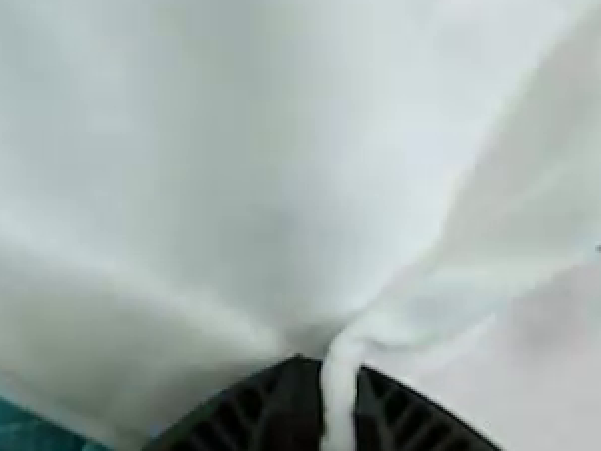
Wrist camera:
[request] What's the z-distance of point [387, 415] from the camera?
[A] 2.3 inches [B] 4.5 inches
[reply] [B] 4.5 inches
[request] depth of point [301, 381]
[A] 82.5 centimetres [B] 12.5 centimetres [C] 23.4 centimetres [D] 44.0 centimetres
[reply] [B] 12.5 centimetres
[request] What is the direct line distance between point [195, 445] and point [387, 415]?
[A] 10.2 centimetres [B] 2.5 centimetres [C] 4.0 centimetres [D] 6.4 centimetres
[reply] [B] 2.5 centimetres
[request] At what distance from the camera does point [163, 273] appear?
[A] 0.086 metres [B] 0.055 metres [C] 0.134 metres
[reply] [C] 0.134 metres
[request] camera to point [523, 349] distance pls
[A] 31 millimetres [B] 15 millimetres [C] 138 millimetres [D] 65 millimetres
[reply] [C] 138 millimetres
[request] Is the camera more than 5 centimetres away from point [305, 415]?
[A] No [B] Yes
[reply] [B] Yes
